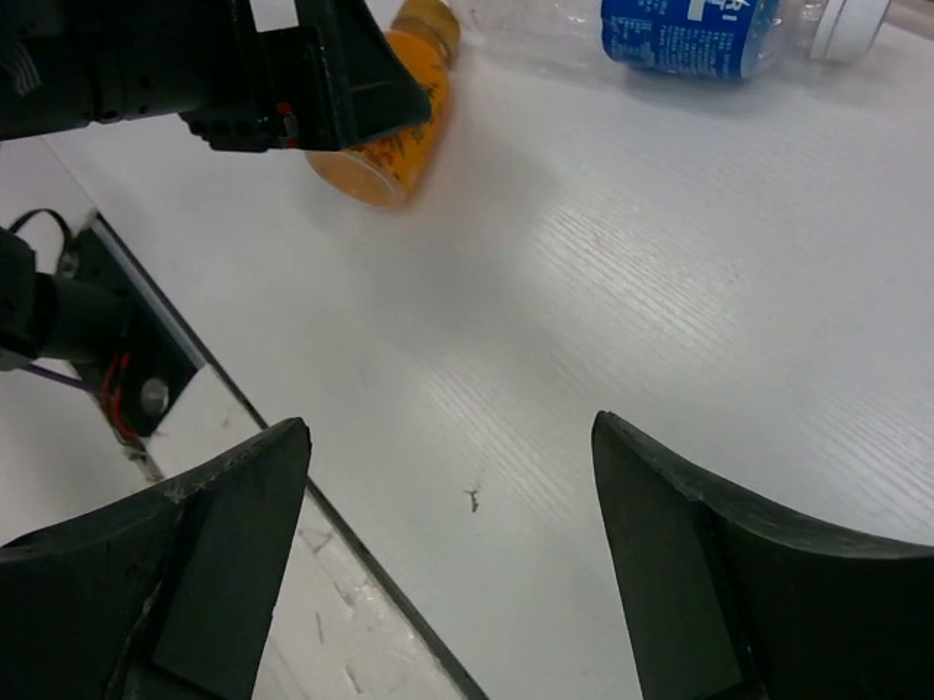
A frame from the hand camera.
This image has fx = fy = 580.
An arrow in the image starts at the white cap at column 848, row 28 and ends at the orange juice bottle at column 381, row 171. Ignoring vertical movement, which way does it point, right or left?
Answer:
Left
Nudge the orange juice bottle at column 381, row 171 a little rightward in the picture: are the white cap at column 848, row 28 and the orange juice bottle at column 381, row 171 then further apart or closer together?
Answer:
Closer together
